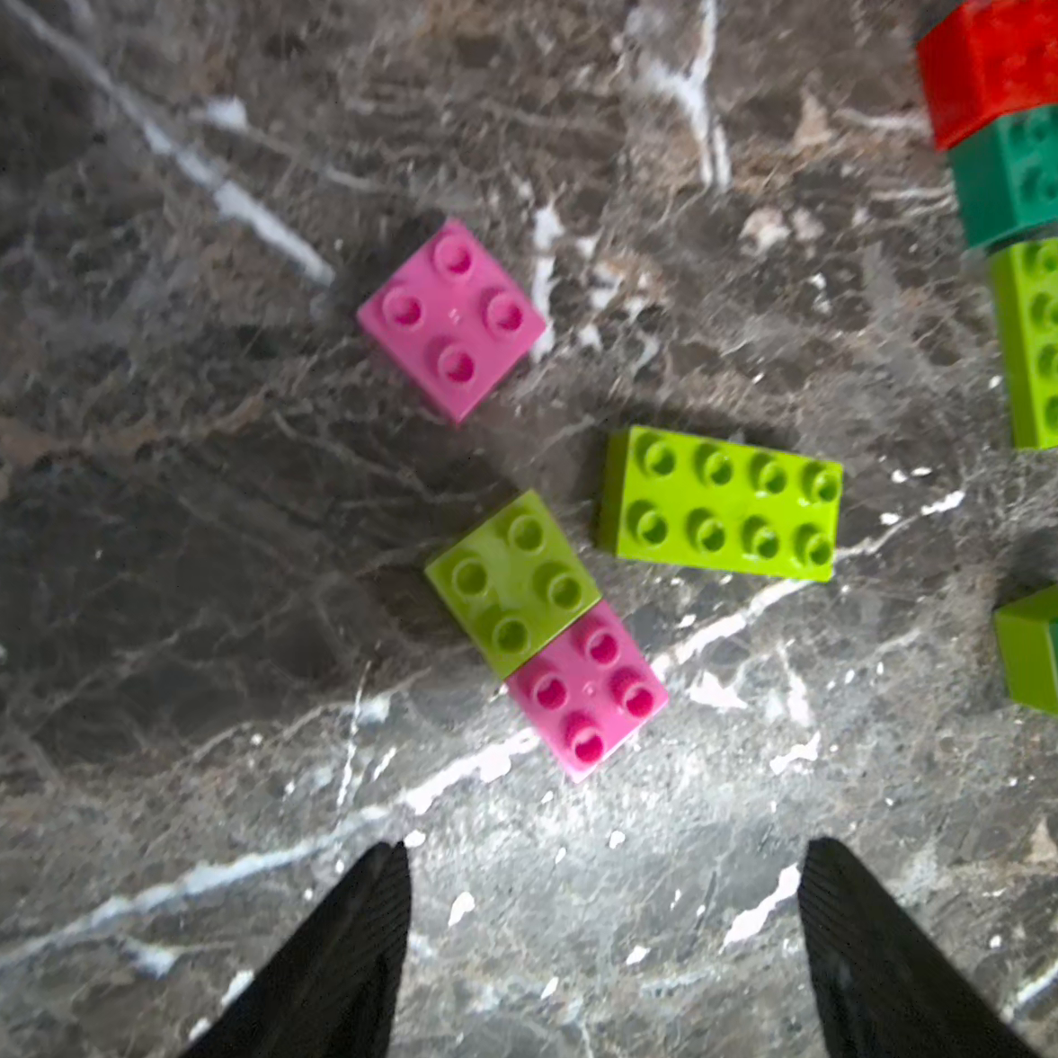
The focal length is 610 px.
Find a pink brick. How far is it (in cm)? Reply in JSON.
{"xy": [451, 316], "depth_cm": 13.9}
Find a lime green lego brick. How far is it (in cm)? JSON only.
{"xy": [1051, 308], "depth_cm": 19.9}
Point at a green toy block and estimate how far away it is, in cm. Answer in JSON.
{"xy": [709, 503], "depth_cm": 15.9}
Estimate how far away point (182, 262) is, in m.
0.142
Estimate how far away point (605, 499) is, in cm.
16.8
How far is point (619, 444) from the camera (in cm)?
16.1
